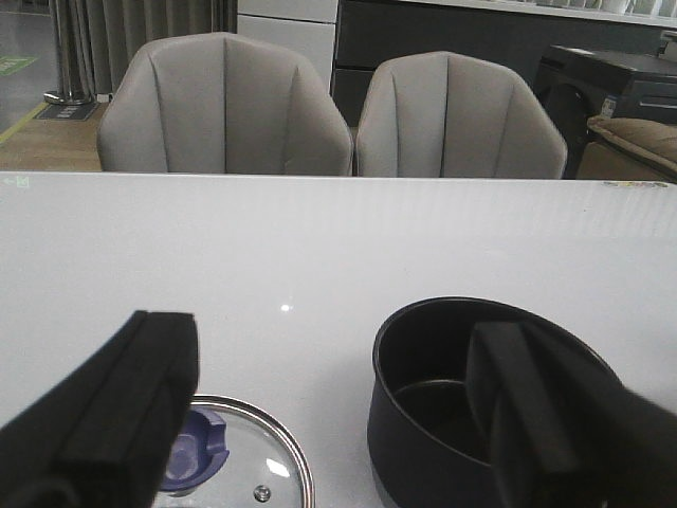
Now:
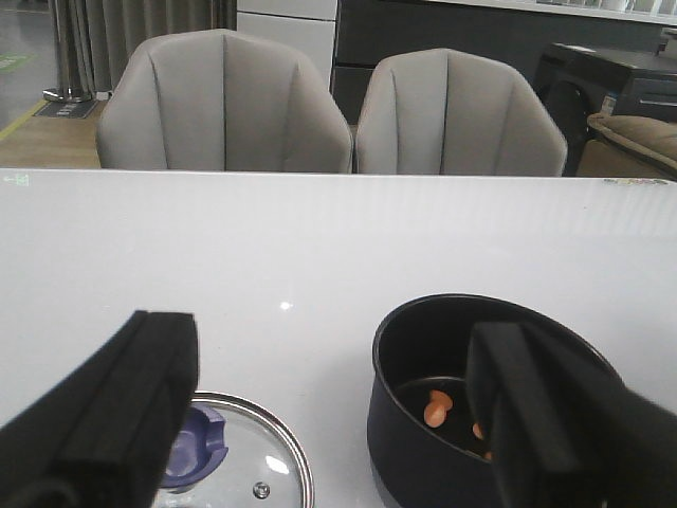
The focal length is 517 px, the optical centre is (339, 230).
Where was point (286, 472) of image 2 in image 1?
[286, 475]
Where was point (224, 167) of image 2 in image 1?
[225, 170]
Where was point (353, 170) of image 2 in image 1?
[354, 173]
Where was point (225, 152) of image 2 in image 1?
[226, 155]
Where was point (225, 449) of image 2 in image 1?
[226, 452]
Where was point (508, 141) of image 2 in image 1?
[508, 143]
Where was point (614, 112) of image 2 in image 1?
[613, 115]
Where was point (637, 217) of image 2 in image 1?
[637, 220]
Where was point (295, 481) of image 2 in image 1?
[296, 484]
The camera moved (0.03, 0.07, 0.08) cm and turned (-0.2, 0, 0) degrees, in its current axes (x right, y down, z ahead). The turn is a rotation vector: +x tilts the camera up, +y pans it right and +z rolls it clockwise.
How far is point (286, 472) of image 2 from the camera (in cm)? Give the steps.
In image 1: (286, 475)
Lens distortion: small
Without the rotation = (286, 475) rotated by (0.2, 0, 0) degrees = (286, 473)
Disparity in y = 473 - 472 = 1 px, too small to triangulate
Estimated depth: about 36.2 cm
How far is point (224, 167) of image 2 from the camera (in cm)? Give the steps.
In image 1: (225, 170)
Lens distortion: small
Without the rotation = (225, 170) rotated by (0.2, 0, 0) degrees = (225, 168)
Disparity in x = 225 - 224 = 1 px, too small to triangulate
Estimated depth: about 112.5 cm
